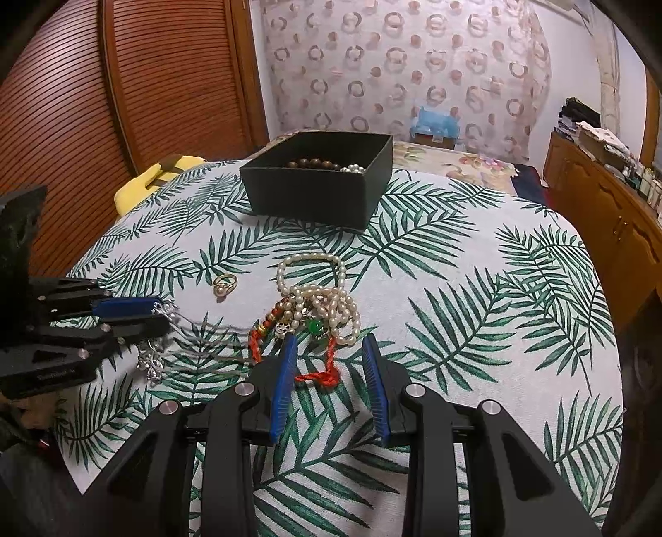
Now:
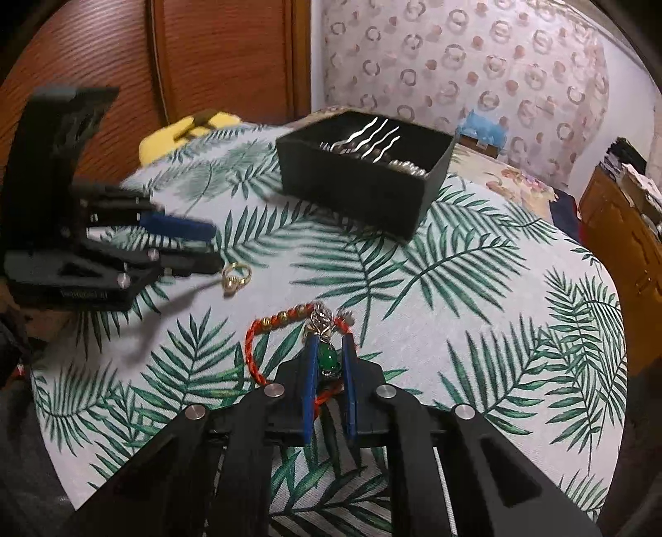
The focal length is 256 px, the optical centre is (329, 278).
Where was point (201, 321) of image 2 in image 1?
[201, 324]
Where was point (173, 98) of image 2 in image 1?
[138, 148]
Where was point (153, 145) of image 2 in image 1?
[127, 196]
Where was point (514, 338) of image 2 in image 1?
[472, 287]
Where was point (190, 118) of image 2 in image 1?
[157, 165]
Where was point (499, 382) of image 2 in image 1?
[465, 324]
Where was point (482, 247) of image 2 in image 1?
[431, 221]
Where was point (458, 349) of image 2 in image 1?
[420, 303]
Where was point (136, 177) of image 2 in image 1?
[119, 225]
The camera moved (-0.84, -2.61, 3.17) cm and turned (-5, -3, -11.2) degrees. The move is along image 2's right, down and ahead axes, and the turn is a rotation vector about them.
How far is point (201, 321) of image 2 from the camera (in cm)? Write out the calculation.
Match in image 1: (201, 324)
Lens distortion: too large to triangulate
Depth by eye ≈ 14.4 cm
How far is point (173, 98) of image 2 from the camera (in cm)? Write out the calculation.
Match in image 1: (138, 148)
Lens distortion: too large to triangulate
Depth by eye ≈ 60.3 cm
